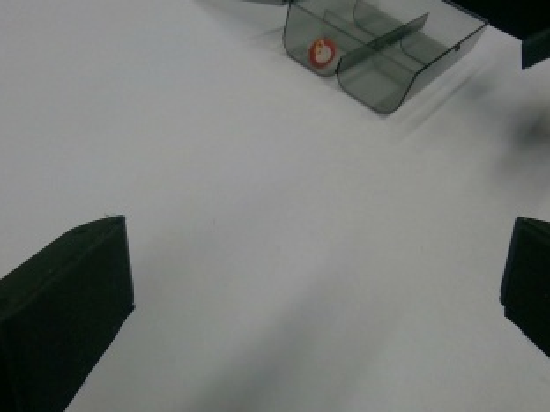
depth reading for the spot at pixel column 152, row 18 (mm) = 336
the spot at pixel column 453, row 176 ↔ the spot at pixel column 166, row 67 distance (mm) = 236
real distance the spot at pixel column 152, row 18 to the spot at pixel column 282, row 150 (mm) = 183
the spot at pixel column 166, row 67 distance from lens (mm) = 297
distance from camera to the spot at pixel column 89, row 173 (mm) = 223
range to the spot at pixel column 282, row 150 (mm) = 267
